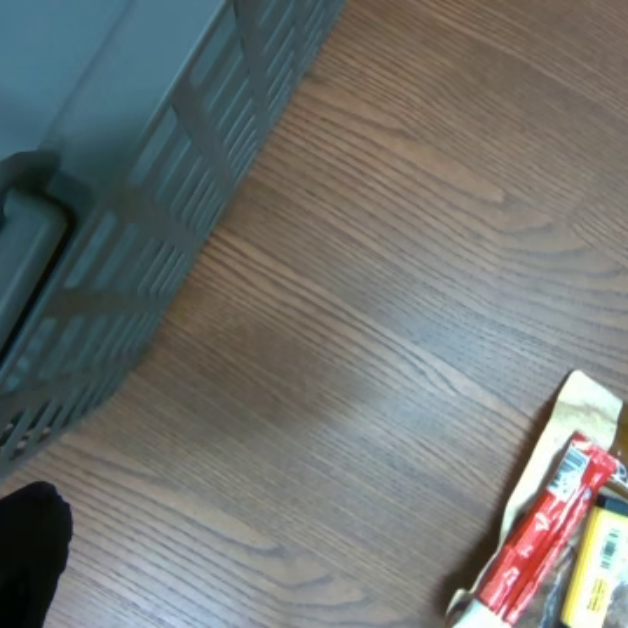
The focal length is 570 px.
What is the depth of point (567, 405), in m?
0.39
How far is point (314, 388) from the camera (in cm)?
38.4
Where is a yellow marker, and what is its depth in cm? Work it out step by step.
Position in the image: (602, 548)
Opposite edges: (578, 558), (618, 571)
Size in the image = sqrt((618 - 578)^2 + (571 - 558)^2) = 42 px
True size ≈ 2.8 cm
Distance = focal length * true size / size in the image = 570 * 2.8 / 42 = 38.0 cm
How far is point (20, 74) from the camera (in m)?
0.37
